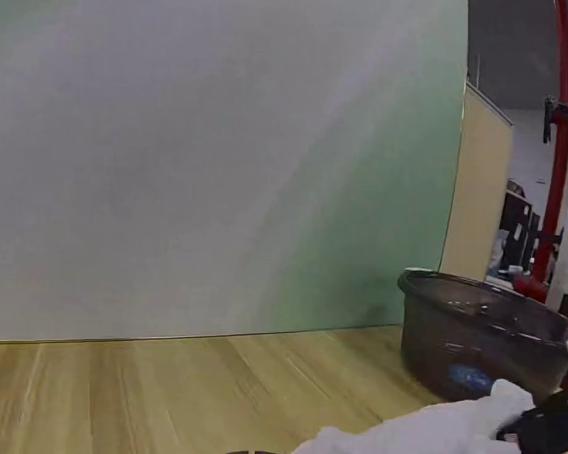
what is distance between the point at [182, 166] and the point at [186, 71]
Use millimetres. 147 millimetres
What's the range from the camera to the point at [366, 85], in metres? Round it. 0.66 metres
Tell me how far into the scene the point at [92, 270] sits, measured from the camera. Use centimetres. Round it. 45 centimetres
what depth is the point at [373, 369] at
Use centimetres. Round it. 54 centimetres
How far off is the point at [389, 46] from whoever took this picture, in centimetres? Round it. 68 centimetres
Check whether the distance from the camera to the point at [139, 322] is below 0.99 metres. Yes
